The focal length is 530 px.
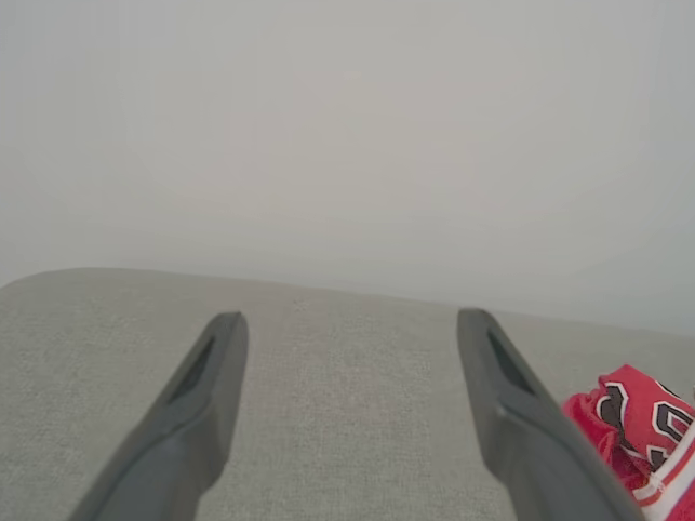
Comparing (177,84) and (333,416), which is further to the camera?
(177,84)

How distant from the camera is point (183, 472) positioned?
0.073m

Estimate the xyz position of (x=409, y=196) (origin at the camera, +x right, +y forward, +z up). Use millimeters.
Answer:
(76, 649, 79)

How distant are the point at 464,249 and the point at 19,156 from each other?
0.549m

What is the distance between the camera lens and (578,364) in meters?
0.424

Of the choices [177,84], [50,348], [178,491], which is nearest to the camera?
[178,491]

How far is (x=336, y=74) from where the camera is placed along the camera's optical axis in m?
0.577

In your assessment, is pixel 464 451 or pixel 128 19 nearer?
pixel 464 451

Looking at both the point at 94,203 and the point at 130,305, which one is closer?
the point at 130,305

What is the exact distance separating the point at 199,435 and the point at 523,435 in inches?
1.79

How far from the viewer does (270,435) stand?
0.328 m

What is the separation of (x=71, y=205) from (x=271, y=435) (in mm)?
465

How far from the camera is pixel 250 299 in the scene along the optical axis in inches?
18.82

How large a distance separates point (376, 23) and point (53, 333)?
0.424 meters

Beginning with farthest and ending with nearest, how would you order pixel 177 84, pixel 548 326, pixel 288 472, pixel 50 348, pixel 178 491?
pixel 177 84 > pixel 548 326 > pixel 50 348 > pixel 288 472 > pixel 178 491

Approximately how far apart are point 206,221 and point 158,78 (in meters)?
0.174

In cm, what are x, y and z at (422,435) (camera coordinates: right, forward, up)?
(4.7, 33.8, -10.9)

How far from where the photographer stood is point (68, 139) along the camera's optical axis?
611 mm

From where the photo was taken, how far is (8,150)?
0.617 m

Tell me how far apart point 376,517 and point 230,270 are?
0.454 meters

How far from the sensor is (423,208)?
65.6 cm

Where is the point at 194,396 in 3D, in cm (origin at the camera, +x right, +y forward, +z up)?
(-2.3, 8.1, -2.0)

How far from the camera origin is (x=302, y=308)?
473mm
